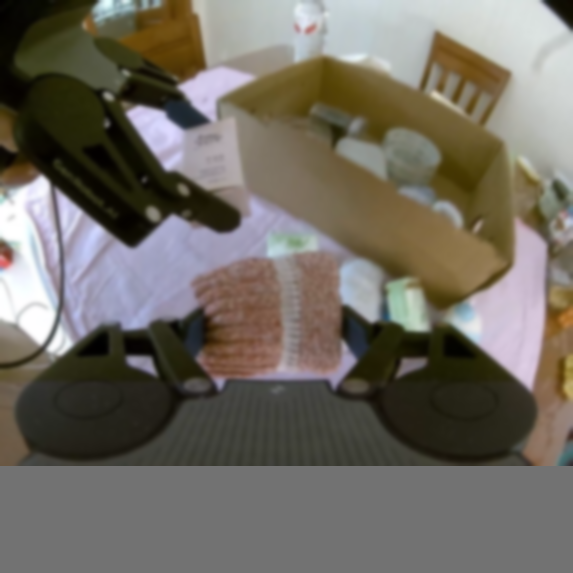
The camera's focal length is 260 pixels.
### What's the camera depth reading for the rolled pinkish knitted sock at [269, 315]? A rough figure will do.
Somewhere near 4 in.

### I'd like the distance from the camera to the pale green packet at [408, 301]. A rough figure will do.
The pale green packet at [408, 301] sits about 8 in away.

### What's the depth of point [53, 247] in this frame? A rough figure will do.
Close to 10 in.

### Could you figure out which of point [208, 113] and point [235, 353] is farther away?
The more distant is point [208, 113].

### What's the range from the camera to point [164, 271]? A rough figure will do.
10 in.

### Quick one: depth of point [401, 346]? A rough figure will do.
The depth is 3 in.

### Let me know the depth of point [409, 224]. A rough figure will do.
Roughly 8 in.

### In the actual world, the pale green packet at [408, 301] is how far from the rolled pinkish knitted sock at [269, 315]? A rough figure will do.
roughly 6 in

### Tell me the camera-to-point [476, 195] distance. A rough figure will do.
Depth: 12 in.

